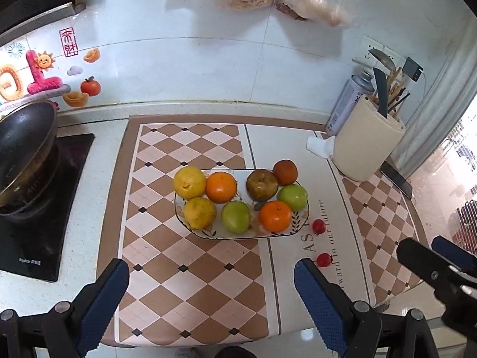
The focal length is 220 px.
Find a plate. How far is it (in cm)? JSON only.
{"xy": [215, 231], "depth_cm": 41.0}
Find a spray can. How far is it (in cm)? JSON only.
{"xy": [358, 86], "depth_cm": 43.5}
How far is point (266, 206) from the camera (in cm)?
40.4
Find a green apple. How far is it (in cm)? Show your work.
Pixel: (294, 194)
Edge pixels: (282, 187), (306, 205)
Span in pixels = sqrt((306 - 282)**2 + (205 - 187)**2) = 30 px
Physical span ~ 5.9 cm
Depth = focal length * physical span / span in pixels = 220 * 5.9 / 30 = 43.3 cm
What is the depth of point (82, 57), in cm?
39.9
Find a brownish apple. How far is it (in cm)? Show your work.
Pixel: (262, 184)
Edge pixels: (252, 172), (271, 197)
Span in pixels = sqrt((271 - 252)**2 + (197 - 172)**2) = 31 px
Physical span ~ 6.2 cm
Depth = focal length * physical span / span in pixels = 220 * 6.2 / 31 = 44.0 cm
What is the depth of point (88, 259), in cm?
37.0
